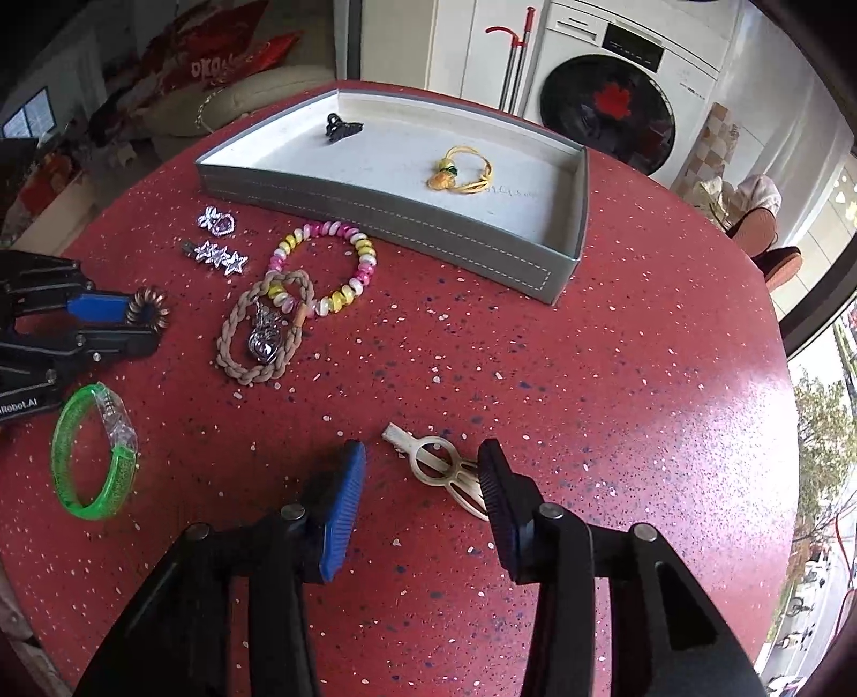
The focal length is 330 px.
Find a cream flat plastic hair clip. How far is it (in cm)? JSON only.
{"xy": [445, 467], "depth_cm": 12.9}
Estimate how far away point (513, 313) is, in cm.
17.0
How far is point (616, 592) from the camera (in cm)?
5.6
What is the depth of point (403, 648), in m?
0.092
